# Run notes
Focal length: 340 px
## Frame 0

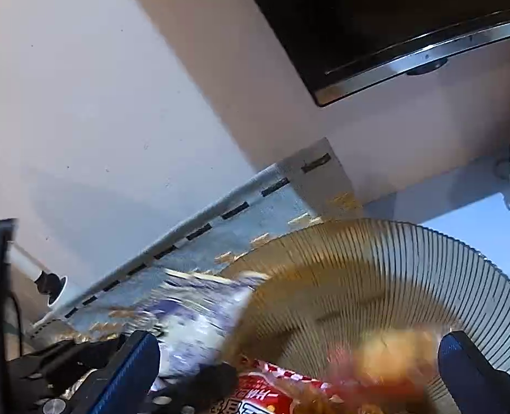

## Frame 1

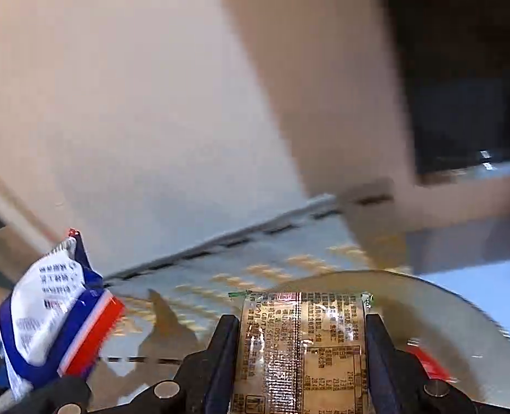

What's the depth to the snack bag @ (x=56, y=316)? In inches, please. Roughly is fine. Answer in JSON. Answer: {"estimate_in": 5}
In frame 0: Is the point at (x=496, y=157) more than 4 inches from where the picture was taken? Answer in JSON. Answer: {"estimate": true}
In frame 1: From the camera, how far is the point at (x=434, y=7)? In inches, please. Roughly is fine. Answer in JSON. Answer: {"estimate_in": 4}
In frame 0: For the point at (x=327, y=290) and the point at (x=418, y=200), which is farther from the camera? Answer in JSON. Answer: {"estimate": "point at (x=418, y=200)"}
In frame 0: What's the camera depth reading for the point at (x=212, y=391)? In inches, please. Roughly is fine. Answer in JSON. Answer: {"estimate_in": 6}
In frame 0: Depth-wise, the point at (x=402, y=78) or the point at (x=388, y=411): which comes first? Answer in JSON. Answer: {"estimate": "point at (x=388, y=411)"}
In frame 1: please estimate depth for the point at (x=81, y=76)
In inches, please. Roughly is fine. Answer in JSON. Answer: {"estimate_in": 10}
